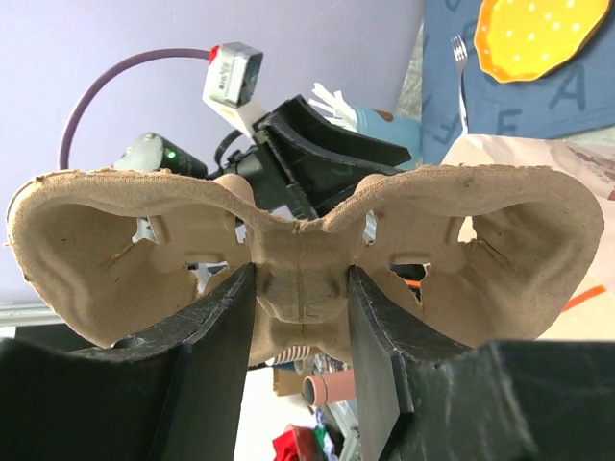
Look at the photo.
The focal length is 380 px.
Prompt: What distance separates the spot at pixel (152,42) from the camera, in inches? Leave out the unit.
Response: 24.2

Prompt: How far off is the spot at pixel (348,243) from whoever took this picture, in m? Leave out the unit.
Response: 0.135

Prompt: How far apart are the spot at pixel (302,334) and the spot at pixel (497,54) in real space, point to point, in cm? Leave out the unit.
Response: 59.5

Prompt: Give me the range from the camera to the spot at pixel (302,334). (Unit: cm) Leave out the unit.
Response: 15.9

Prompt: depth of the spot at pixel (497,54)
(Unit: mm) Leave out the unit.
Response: 576

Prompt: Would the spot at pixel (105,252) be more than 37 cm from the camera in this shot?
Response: No

